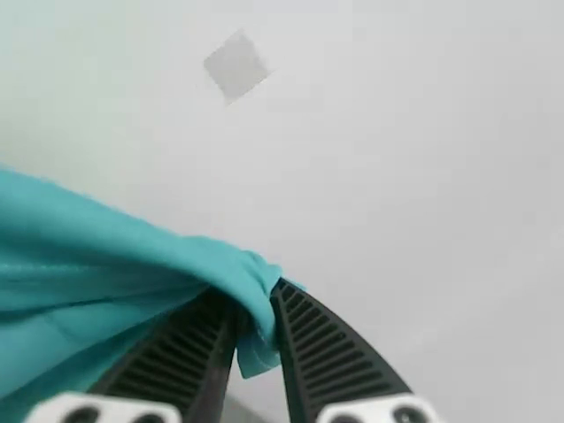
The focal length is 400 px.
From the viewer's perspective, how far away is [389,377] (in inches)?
3.31

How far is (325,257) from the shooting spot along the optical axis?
1.822ft

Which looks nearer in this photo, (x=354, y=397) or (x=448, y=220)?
(x=354, y=397)

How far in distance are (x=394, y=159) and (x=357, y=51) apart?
0.455ft

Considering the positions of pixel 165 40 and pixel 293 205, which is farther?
pixel 293 205

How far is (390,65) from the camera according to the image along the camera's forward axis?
46.4 centimetres

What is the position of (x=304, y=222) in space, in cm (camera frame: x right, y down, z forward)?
(3.0, 1.5, 53.6)

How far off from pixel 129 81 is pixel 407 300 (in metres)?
0.471

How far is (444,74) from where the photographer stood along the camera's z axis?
0.468 meters

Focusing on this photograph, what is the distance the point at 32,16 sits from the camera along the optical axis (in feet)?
1.406

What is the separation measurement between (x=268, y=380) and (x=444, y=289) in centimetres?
32.5

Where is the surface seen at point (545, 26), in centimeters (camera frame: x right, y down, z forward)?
(30.2, -21.3, 45.0)

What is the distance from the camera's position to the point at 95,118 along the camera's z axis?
1.575 ft

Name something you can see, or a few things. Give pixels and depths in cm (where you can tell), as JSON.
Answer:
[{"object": "pale wall", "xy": [352, 132], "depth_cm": 49.2}, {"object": "teal shirt", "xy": [105, 265]}]

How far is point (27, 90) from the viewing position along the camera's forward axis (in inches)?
18.13

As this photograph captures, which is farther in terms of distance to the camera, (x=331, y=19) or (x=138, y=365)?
(x=331, y=19)

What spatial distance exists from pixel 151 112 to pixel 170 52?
2.87 inches

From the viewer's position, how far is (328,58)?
0.461m
